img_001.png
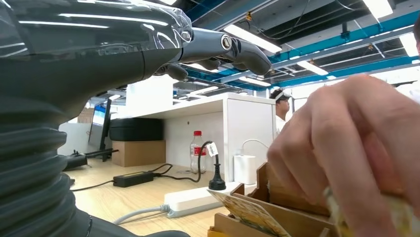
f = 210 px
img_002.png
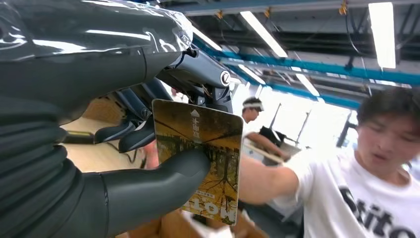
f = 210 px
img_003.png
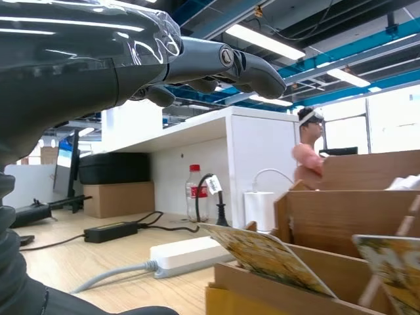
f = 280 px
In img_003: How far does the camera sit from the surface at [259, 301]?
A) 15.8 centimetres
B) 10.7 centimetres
A)
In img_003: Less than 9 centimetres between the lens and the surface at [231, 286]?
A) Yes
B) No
B)
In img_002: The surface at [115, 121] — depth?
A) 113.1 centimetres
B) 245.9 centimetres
A)
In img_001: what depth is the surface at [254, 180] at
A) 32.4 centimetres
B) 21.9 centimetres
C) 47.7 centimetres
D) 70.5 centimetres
C)
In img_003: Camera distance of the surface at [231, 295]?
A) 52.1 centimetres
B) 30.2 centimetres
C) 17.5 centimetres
C)
